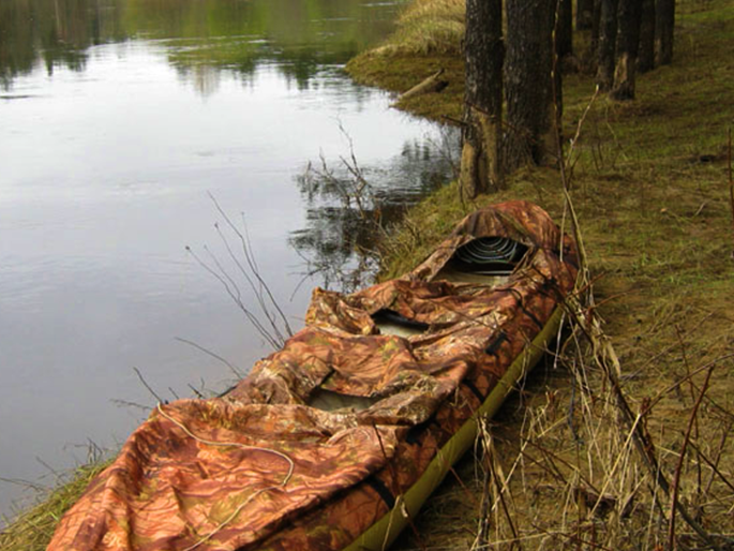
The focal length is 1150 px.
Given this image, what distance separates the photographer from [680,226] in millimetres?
8035

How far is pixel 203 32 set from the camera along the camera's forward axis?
31410 millimetres

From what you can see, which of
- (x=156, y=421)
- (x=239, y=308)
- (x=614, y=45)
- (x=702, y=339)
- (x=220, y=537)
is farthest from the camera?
(x=614, y=45)

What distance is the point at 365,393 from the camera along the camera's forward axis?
4920mm

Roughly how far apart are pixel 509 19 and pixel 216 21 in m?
27.0

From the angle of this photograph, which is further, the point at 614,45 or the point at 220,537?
the point at 614,45

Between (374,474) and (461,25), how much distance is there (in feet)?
57.7

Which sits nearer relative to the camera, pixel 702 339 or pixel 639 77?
pixel 702 339

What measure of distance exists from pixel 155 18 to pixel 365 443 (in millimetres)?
35404

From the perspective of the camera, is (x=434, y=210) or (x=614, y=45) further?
(x=614, y=45)

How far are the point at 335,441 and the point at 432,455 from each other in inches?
16.5

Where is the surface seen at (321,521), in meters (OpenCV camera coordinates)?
(-0.15, 0.83, 3.83)

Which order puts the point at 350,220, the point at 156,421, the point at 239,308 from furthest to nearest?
the point at 350,220 > the point at 239,308 > the point at 156,421

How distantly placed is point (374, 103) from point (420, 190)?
610 centimetres

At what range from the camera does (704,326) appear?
597 centimetres

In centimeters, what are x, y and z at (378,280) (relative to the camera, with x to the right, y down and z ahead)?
(8, 4, 834)

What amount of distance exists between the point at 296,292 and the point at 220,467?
4.53m

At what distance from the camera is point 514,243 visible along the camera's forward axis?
6780 mm

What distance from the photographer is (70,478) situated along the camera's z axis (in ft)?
18.4

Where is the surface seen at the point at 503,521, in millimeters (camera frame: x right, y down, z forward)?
(490, 887, 4112)

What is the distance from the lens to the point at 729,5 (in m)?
25.9

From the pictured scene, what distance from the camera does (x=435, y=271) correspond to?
6.57m

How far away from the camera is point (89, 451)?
19.2 ft
